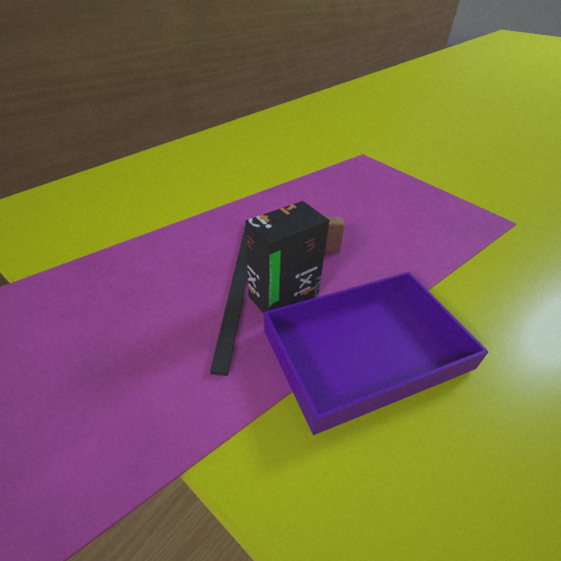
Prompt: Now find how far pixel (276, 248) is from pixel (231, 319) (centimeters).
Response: Approx. 7.0 cm.

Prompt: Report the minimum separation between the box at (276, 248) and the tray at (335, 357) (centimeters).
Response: Approx. 0.7 cm.

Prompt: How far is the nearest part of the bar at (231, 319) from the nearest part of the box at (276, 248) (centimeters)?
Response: Approx. 0.4 cm.

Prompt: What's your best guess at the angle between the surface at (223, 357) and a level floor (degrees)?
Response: Approx. 1 deg.

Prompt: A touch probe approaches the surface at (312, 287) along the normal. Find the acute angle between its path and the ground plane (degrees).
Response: Approx. 0 deg.

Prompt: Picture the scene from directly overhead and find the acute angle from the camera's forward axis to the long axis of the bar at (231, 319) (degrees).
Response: Approx. 2 deg.

